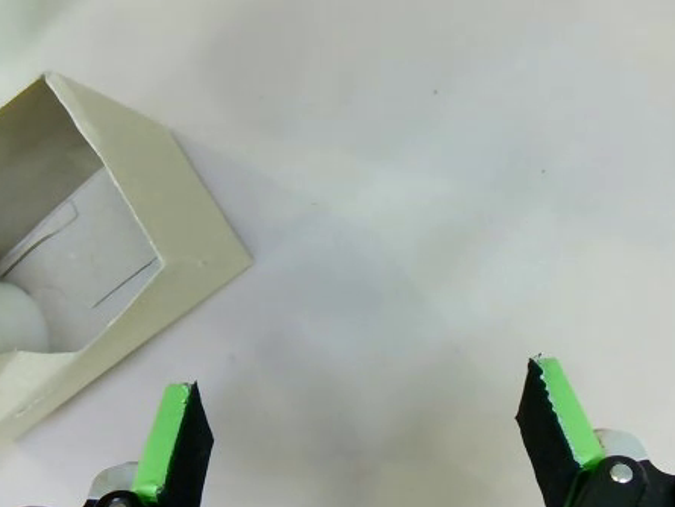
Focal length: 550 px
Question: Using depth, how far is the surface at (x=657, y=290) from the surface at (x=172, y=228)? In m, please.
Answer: around 0.21 meters

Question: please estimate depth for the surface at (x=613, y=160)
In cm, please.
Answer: around 23 centimeters

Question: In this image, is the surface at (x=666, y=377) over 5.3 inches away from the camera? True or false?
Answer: true

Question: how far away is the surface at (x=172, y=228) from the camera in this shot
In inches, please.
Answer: around 7 inches

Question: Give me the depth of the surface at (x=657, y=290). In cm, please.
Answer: around 22 centimeters

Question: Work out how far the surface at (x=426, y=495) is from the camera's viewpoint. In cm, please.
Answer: around 23 centimeters

